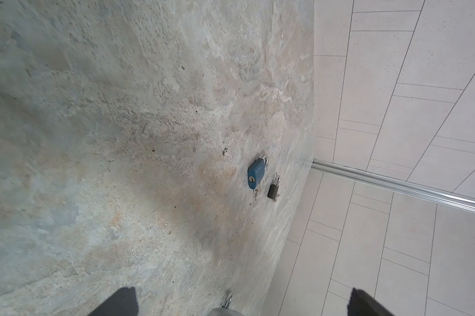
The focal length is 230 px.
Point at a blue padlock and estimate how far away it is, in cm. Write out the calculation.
Position in the image: (255, 171)
Edges: (251, 188), (260, 157)
Span in pixels = sqrt((260 - 251)^2 + (188 - 157)^2) = 32 px
Actual span ≈ 5.0 cm
Distance = focal length * actual span / span in pixels = 230 * 5.0 / 32 = 35.9 cm
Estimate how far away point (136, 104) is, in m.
0.165
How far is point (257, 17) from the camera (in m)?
0.286
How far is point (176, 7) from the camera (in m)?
0.177
